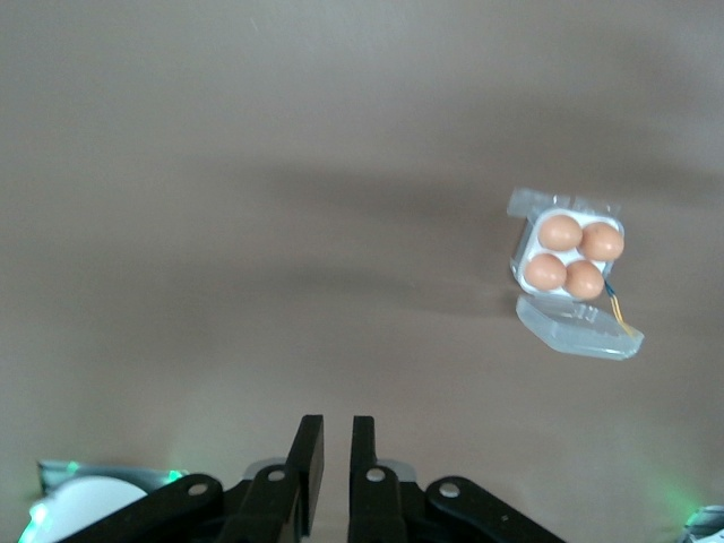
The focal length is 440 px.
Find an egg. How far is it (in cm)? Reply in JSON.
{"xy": [544, 272], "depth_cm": 47.9}
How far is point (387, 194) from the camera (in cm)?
47.1
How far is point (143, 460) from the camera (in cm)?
60.6
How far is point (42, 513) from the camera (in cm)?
60.7
